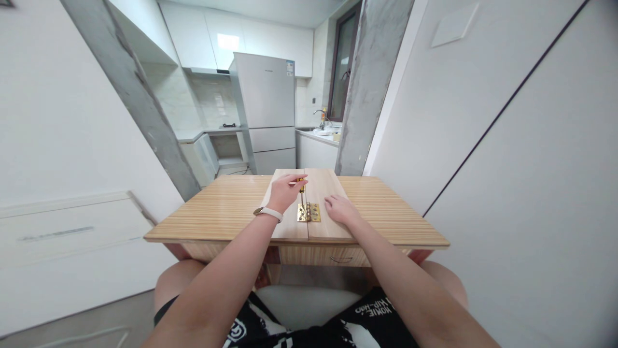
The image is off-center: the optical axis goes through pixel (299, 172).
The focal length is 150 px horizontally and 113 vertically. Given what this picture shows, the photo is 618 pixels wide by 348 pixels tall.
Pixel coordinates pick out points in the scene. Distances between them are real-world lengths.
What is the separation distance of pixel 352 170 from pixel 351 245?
0.67 m

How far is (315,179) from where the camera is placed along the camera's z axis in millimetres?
754

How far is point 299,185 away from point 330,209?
164 millimetres

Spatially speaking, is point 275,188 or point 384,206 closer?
point 275,188

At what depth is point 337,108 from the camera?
7.230 feet

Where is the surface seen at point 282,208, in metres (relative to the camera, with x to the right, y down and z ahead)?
(-0.041, 0.120, 0.374)

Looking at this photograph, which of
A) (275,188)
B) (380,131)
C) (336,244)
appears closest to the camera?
(275,188)

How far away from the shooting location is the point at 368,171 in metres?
0.93

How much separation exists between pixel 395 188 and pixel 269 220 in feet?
3.16

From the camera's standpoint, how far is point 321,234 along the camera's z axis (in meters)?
0.42

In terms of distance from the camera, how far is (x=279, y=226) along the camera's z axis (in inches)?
17.87

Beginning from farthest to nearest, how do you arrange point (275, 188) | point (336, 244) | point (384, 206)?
point (384, 206)
point (336, 244)
point (275, 188)

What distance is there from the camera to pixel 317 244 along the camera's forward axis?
0.43m

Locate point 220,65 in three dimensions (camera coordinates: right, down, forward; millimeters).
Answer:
(-904, -1638, 1741)

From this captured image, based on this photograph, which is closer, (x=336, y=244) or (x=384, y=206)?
(x=336, y=244)

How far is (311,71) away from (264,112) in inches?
52.63

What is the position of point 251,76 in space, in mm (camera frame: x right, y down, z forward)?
(-406, -1079, 1281)

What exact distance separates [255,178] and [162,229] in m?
0.47

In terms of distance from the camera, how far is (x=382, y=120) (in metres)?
0.73

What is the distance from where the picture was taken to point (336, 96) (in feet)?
6.77

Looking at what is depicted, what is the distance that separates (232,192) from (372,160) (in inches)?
31.16

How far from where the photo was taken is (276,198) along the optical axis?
381 millimetres

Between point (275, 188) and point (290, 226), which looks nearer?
point (275, 188)
